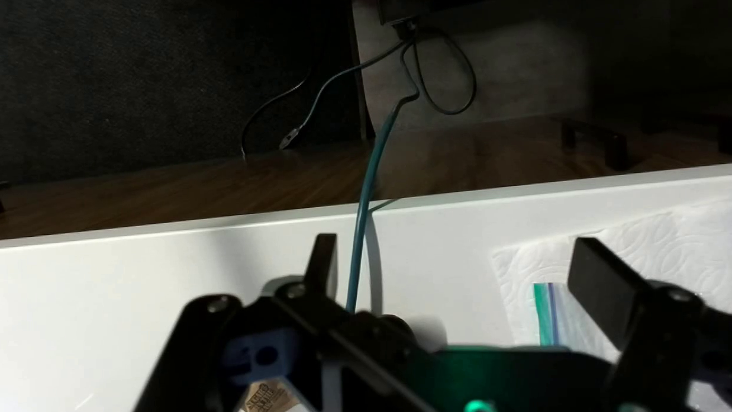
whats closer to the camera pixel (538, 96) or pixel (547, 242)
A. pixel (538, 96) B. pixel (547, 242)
B
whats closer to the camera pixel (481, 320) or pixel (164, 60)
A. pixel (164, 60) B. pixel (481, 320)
B
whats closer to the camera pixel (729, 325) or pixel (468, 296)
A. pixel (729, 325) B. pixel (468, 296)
A
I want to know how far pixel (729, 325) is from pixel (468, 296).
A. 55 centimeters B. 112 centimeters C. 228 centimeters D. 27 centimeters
D
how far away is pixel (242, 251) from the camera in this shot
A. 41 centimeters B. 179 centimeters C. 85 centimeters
A
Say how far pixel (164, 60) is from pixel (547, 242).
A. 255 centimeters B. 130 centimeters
B
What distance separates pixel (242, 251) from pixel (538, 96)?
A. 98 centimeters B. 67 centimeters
A
